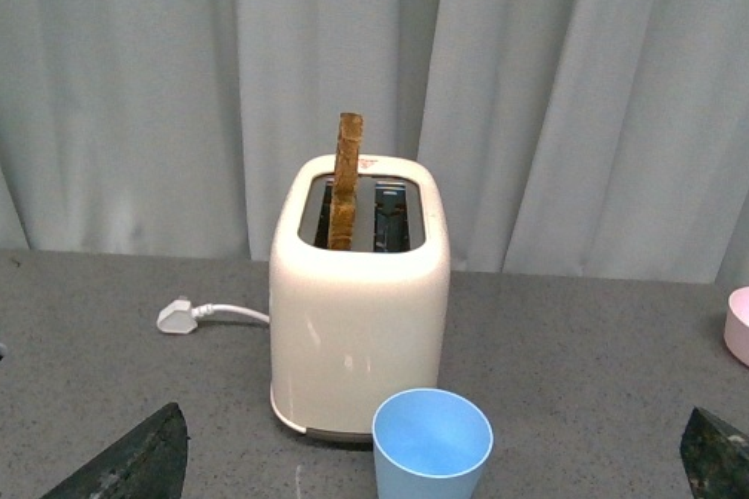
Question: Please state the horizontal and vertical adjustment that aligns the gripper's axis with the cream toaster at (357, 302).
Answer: Left: 0.020 m, then down: 0.117 m.

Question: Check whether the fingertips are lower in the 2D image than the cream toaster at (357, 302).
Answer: Yes.

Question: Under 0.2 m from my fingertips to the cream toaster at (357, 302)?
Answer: No.

